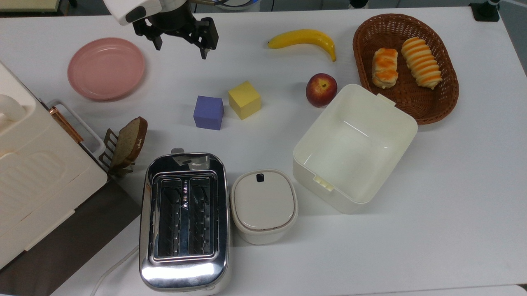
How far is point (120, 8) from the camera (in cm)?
52.5
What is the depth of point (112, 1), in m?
0.528
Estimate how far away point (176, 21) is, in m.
0.593
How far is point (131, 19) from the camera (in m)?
0.541
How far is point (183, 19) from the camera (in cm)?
60.0
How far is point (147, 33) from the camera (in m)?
0.686
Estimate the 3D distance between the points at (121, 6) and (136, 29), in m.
0.150
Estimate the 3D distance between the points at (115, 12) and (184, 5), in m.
0.108
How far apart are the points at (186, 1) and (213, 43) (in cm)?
9.7
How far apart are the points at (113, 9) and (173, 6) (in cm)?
8.6
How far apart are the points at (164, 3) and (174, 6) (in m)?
0.018
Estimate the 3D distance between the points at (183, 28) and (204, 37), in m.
0.052
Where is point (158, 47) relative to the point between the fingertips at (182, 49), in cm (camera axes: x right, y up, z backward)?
-4.5, 0.2, 1.0
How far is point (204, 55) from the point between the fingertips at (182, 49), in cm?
5.3
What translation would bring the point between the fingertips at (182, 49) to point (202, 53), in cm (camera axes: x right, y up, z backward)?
4.5, -1.3, 2.5
